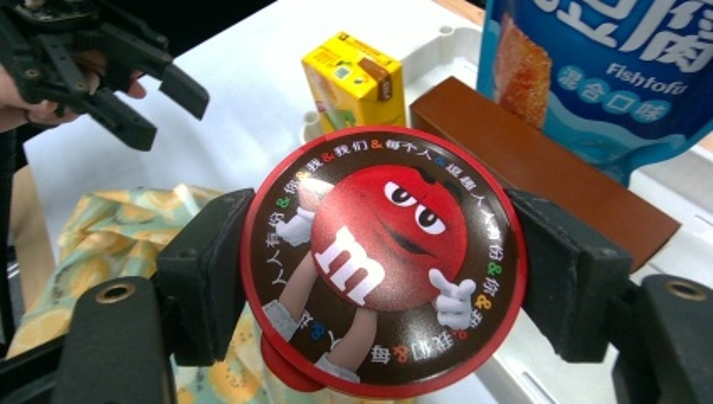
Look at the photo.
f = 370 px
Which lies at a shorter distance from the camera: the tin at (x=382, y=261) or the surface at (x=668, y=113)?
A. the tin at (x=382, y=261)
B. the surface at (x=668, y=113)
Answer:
A.
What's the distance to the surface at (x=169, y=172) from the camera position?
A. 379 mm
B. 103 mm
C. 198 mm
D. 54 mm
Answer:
A.
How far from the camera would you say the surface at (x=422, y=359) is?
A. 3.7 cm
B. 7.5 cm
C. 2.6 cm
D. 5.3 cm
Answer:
B.
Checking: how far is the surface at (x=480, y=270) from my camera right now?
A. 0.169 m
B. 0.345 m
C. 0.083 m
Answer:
C.
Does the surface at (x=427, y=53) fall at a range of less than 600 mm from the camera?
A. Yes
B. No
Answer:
A.
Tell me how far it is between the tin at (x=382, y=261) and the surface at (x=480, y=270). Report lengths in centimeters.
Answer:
2.2 cm
